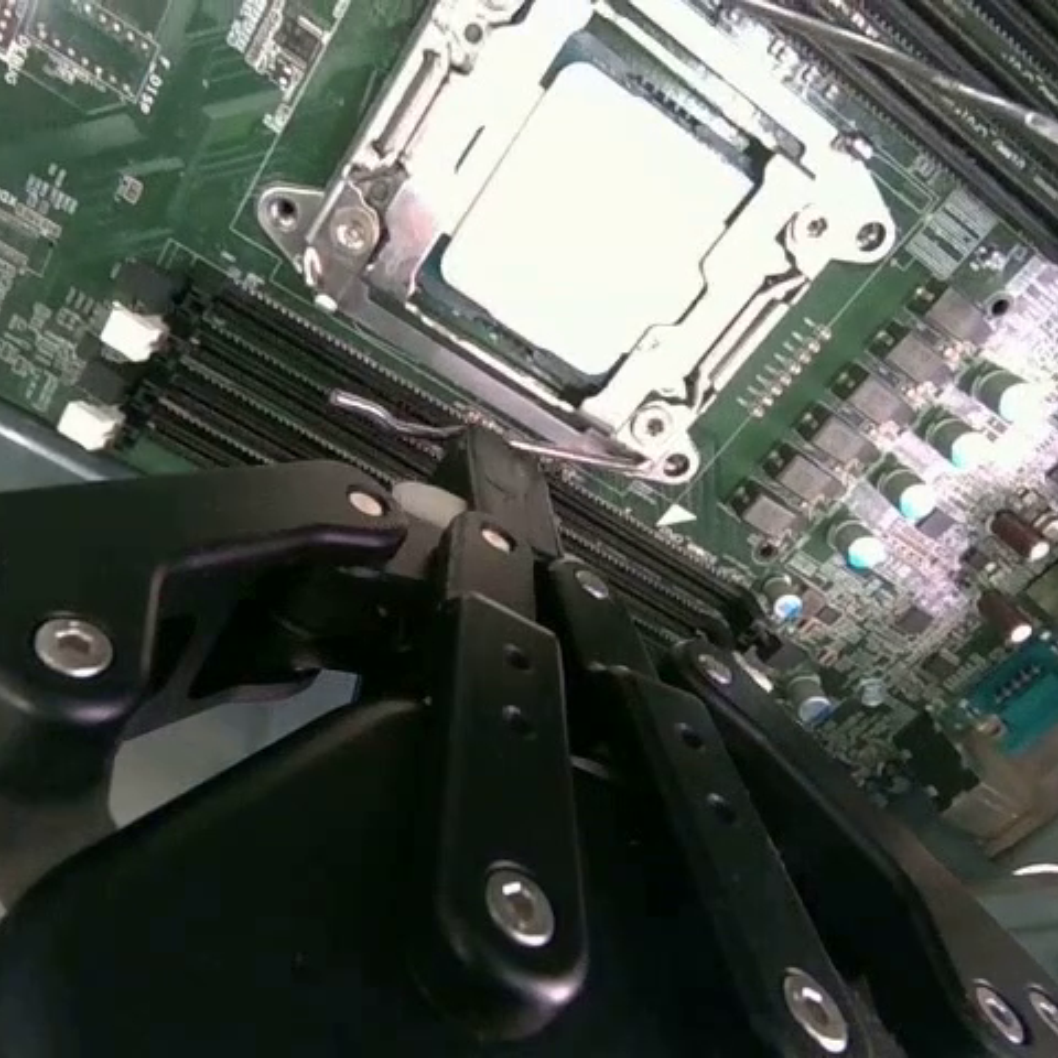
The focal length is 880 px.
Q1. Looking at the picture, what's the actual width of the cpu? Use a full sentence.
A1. The breadth of the cpu is about 45mm.

